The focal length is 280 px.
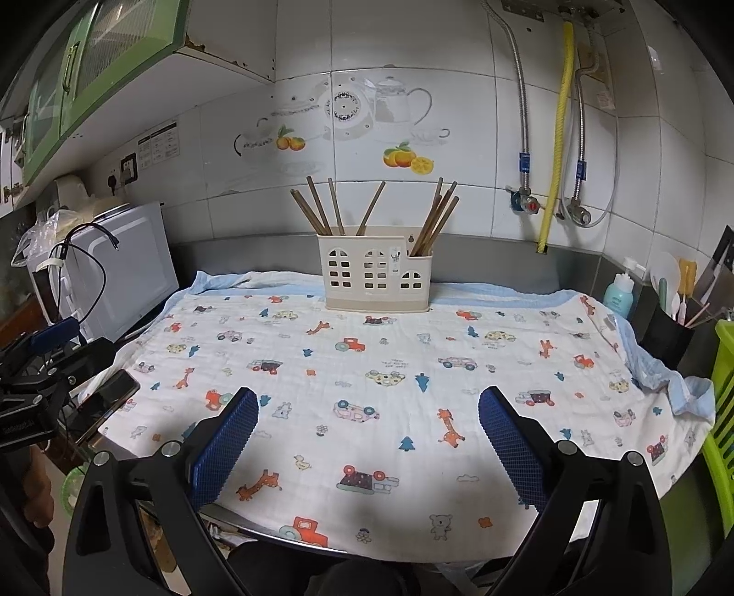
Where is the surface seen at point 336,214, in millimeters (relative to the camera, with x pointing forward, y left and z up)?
(527, 57, 190)

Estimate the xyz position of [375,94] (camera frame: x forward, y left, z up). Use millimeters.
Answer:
(433, -18, 426)

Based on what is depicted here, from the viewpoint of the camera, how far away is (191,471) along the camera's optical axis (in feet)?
0.193

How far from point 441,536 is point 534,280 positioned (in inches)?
22.06

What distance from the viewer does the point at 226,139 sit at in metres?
0.497

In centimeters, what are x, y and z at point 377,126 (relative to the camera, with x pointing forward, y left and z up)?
(46.9, -2.2, 36.4)

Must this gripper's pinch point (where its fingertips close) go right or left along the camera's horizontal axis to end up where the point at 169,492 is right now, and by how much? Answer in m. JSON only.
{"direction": "left", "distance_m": 0.051}

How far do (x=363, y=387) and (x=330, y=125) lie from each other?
19.38 inches

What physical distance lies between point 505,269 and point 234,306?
58.6cm

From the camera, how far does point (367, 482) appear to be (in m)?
0.237

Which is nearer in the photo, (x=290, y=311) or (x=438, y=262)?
(x=290, y=311)

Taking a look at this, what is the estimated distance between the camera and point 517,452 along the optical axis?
75mm

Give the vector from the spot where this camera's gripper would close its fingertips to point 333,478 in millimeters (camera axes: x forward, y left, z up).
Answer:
(112, 33, -127)

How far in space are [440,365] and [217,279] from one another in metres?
0.551

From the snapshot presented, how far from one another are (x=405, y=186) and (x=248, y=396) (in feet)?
1.727

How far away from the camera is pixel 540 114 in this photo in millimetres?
392

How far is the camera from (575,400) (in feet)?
0.963

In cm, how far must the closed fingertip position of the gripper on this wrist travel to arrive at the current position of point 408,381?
23.9

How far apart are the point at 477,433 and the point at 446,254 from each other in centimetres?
38.4

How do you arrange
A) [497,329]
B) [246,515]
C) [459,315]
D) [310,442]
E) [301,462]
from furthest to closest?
[459,315]
[497,329]
[310,442]
[301,462]
[246,515]

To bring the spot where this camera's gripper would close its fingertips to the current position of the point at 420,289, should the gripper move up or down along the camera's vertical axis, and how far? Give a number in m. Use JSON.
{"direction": "up", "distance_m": 0.076}

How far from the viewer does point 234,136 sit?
19.47 inches

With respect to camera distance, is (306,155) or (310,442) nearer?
(310,442)

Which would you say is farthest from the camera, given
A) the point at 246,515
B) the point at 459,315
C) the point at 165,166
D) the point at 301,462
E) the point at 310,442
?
the point at 165,166

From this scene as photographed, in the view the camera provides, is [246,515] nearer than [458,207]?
Yes

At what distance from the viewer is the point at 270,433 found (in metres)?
0.289

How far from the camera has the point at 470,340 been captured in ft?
1.395
